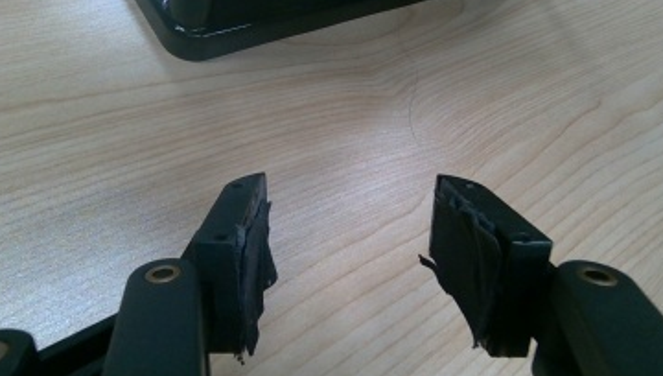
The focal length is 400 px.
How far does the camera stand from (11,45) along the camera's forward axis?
0.136 m

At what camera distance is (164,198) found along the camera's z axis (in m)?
0.133

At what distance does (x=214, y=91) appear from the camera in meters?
0.158

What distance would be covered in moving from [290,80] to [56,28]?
9.0cm

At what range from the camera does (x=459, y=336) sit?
0.150 meters

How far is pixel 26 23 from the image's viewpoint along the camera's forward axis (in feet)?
0.464

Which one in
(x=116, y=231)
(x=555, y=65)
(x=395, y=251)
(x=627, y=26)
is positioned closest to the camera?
(x=116, y=231)

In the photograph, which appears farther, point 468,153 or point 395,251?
point 468,153

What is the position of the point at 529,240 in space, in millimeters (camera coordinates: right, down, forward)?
(34, 9, 71)

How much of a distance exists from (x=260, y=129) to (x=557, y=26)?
22.6 centimetres

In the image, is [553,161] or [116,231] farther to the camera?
[553,161]

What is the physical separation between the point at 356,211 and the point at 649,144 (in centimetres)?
20.8

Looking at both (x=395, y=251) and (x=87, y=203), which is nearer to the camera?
(x=87, y=203)

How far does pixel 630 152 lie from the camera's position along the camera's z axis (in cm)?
24.1

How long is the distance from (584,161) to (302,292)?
6.96 inches

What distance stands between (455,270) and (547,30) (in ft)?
0.786

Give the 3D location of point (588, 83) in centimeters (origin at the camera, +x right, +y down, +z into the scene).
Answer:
(15.9, -6.4, 25.6)

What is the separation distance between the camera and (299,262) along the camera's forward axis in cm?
14.0

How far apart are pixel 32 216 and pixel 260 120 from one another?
0.275 ft

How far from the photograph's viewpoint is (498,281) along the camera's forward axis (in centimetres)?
7.4

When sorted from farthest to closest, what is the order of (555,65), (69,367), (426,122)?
(555,65) → (426,122) → (69,367)

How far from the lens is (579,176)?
21.5 centimetres

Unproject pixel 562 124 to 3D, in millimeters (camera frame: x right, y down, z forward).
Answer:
(128, -35, 229)
